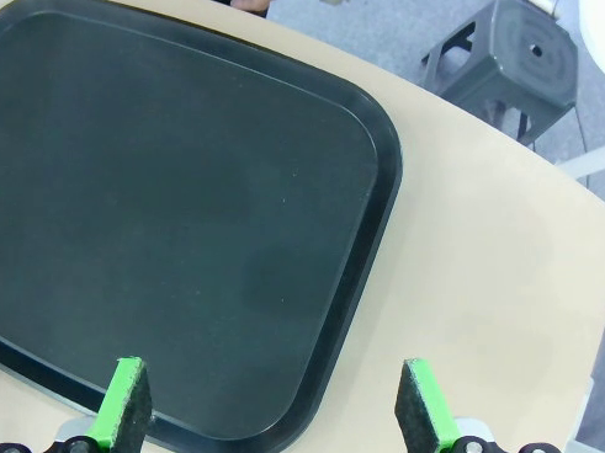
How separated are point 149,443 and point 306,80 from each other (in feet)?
0.89

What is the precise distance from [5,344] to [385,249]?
271 millimetres

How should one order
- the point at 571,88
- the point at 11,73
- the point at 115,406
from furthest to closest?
1. the point at 571,88
2. the point at 11,73
3. the point at 115,406

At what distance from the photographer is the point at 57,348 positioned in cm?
25.3

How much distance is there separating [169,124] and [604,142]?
67.14 inches

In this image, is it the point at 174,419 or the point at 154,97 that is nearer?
the point at 174,419

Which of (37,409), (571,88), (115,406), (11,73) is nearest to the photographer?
(115,406)

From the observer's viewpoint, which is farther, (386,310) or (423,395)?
(386,310)

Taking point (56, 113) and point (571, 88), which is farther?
point (571, 88)

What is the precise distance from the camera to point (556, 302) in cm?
32.0

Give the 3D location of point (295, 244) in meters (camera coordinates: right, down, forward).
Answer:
(-0.005, 0.012, 0.289)

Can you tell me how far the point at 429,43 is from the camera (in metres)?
1.34

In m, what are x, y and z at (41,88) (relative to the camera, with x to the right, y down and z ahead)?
(-0.189, -0.105, 0.276)

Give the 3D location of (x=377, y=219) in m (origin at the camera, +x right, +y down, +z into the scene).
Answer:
(0.050, -0.005, 0.291)

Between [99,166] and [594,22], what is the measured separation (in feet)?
1.63

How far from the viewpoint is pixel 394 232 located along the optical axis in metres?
0.30

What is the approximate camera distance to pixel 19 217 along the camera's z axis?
26.2cm

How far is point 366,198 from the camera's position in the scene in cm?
30.1

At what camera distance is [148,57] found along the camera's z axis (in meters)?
0.29

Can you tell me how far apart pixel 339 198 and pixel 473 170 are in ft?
0.37

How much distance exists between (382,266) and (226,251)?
106 mm

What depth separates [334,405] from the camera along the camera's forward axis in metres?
0.28

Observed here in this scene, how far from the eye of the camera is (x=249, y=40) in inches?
12.17
